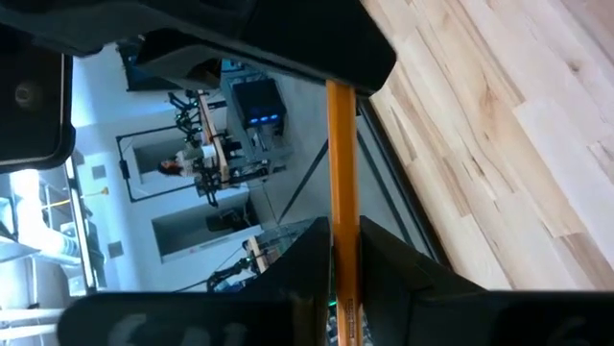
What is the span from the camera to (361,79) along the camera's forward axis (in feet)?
0.251

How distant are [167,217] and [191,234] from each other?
39.8cm

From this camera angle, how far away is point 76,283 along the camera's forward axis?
12.242 ft

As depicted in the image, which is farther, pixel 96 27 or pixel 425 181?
pixel 425 181

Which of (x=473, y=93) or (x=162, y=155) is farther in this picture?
(x=162, y=155)

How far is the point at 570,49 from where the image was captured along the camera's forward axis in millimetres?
290

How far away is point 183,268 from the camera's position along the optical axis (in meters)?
4.058

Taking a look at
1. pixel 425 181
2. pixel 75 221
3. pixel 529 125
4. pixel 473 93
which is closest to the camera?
pixel 529 125

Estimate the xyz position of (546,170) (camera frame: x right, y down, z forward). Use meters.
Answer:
(0.260, -0.006, 0.339)

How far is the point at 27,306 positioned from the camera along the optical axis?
3268 mm

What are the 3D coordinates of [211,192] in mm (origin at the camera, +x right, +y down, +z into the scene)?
(-1187, 198, 3741)

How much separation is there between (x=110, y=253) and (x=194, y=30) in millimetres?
4649

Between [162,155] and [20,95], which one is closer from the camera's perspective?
[20,95]

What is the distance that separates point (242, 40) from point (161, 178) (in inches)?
177.25

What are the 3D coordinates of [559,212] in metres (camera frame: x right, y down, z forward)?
(0.274, 0.040, 0.337)

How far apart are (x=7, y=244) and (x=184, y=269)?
1.777m

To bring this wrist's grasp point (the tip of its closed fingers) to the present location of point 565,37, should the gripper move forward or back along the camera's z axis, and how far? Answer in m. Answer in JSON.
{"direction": "forward", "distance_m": 0.181}

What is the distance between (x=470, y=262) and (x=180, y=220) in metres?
4.405

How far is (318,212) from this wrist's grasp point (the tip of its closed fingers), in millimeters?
3363

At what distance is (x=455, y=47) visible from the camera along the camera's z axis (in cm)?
40.1

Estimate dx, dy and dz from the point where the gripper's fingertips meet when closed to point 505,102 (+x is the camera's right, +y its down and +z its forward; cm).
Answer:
(21.8, -10.5, 25.1)

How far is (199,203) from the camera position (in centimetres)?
429.1

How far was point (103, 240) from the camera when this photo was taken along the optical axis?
12.727 feet

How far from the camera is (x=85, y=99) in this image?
3.990m

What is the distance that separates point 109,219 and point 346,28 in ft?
15.380

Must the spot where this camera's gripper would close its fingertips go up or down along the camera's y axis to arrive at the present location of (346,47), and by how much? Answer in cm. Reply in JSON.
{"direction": "up", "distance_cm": 4.9}

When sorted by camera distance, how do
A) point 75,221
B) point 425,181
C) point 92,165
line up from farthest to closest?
point 92,165
point 75,221
point 425,181
